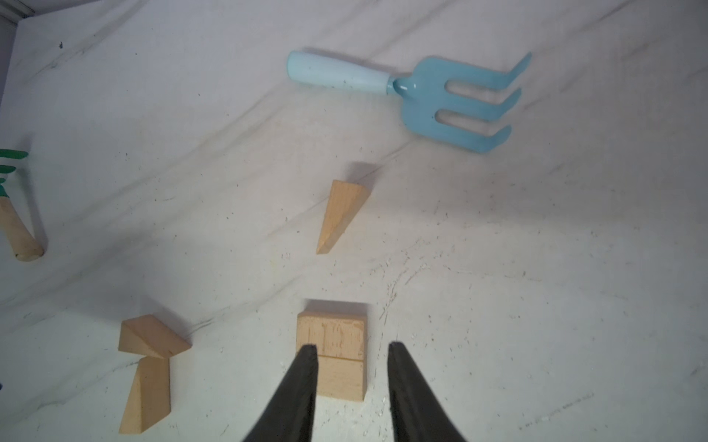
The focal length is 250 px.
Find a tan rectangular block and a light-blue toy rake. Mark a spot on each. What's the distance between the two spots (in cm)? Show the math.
Tan rectangular block: pixel (335, 332), depth ≈ 21.2 cm
Light-blue toy rake: pixel (424, 93), depth ≈ 22.6 cm
Offset across the image ≈ 21.3 cm
Depth offset = 22.6 - 21.2 = 1.4 cm
Distance = √(offset across the image² + depth offset²) = √(21.3² + 1.4²) = 21.3 cm
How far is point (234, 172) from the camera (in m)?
0.277
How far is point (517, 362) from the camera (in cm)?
19.1
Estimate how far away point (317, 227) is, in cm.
24.4
